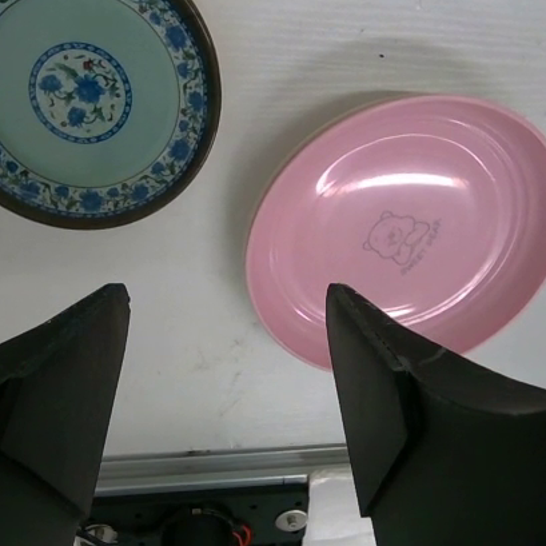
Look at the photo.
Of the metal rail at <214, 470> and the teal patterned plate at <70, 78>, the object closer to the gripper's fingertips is the teal patterned plate.
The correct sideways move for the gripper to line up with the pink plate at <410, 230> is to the right.
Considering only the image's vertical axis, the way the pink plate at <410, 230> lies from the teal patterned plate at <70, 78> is down.
